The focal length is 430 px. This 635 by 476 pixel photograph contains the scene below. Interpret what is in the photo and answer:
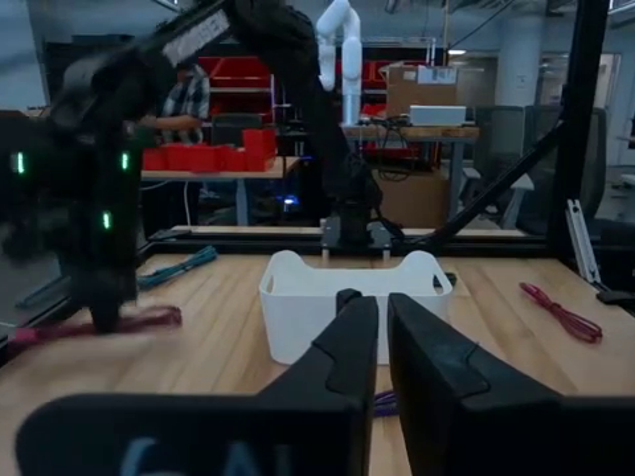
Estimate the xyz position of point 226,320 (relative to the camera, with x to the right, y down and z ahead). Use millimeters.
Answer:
(-108, 100, 526)

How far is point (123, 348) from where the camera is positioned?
18.32 inches

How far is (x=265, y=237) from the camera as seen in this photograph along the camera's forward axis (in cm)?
81.3

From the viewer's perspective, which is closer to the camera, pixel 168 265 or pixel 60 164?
pixel 60 164

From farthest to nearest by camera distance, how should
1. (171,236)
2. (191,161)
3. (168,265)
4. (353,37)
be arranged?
(191,161) > (353,37) > (171,236) > (168,265)

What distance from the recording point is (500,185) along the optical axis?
69.1cm

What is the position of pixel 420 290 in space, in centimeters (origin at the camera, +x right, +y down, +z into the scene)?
(12.4, 6.3, 50.7)

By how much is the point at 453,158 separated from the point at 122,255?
2060 mm

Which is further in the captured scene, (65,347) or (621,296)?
(621,296)

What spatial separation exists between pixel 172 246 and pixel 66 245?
1.290ft

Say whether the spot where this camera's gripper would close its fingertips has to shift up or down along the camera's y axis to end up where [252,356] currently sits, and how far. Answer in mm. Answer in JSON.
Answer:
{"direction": "down", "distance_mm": 100}

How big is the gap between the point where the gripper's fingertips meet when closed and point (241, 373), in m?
0.332

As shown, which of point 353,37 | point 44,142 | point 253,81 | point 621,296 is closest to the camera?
point 44,142

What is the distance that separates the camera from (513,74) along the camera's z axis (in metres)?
4.453

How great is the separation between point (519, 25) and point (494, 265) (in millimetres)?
4688

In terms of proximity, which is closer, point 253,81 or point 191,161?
point 191,161

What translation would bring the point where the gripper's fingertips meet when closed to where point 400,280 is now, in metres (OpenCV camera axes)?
(0.086, 0.034, 0.424)

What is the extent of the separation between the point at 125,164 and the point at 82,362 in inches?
8.02

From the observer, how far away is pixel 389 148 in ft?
7.992

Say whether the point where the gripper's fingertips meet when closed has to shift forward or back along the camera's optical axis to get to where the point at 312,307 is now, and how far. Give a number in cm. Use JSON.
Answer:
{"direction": "forward", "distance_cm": 30.3}

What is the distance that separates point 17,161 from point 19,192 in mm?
25

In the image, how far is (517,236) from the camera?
79.0 cm

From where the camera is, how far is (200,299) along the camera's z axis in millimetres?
586

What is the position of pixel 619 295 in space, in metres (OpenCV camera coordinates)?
(0.417, 0.080, 0.556)

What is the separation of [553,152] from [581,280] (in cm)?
24.6

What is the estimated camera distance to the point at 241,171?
2.174m

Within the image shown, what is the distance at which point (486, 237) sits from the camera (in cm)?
78.0
